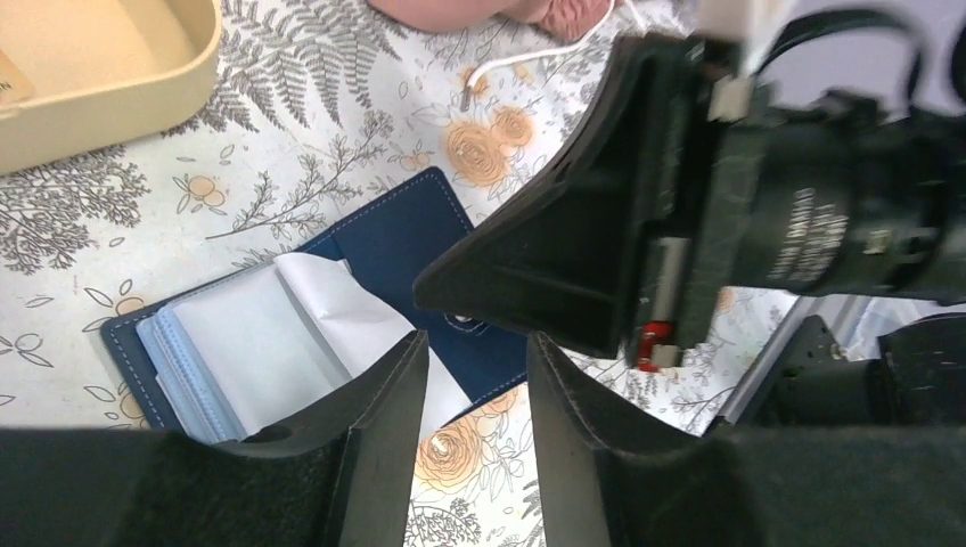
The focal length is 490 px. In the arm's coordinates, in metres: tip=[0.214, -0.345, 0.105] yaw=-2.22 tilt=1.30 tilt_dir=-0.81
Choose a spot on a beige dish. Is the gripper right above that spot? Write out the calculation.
Beige dish: pixel (115, 57)
Where the gripper would land: (375, 387)
Gap right in the picture ≈ -0.131 m
Gap up in the picture ≈ 0.130 m
Picture right, in the arm's axes = (cos(yaw), sin(yaw)) = (cos(-2.22), sin(-2.22)) = (-0.605, -0.797)
Picture up, in the arm's axes = (-sin(yaw), cos(yaw)) = (0.797, -0.605)
Move = gap right · picture right + gap up · picture up = -0.131 · (-0.605, -0.797) + 0.130 · (0.797, -0.605) = (0.183, 0.026) m
Target = tip + move = (0.214, -0.345) + (0.183, 0.026) = (0.397, -0.319) m
Length of the move = √(0.183² + 0.026²) = 0.185 m
Lined up (within 0.02 m)? 0.185 ≥ 0.02, so no
